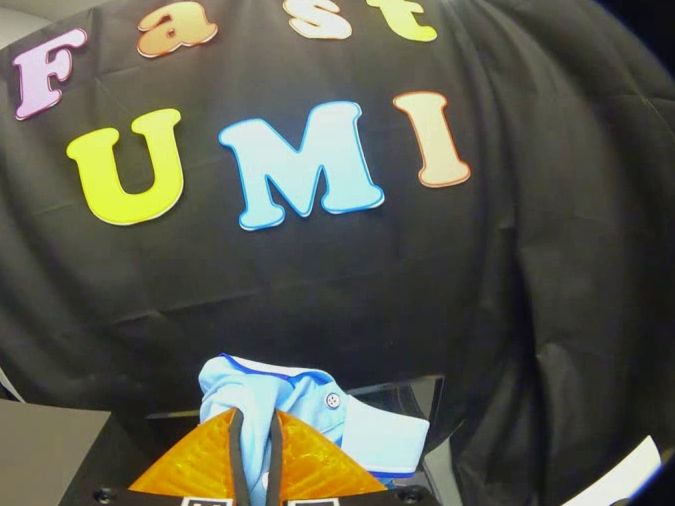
How much further from the camera does the spot at (108, 394) appear to be than the spot at (54, 114)?
Options: 224 mm | 140 mm
140 mm
Checking: how far is the black cloth wall at pixel (215, 287) from my camera right now?
Options: 1701 mm | 3671 mm | 788 mm
788 mm
Give me the range from the camera to the spot at (286, 108).
Options: 749 mm | 2341 mm | 1324 mm | 424 mm
749 mm
Can you tell how far the spot at (524, 385) is from the camera?
Options: 509 mm | 913 mm
913 mm
Find the distance between the spot at (474, 147) and the camera.
Options: 394 mm | 1905 mm | 866 mm
866 mm
If you measured straight from the spot at (474, 147) to the black cloth wall at pixel (215, 287) with a ruler, what would you get?
Options: 575 mm | 384 mm | 1293 mm | 862 mm
862 mm
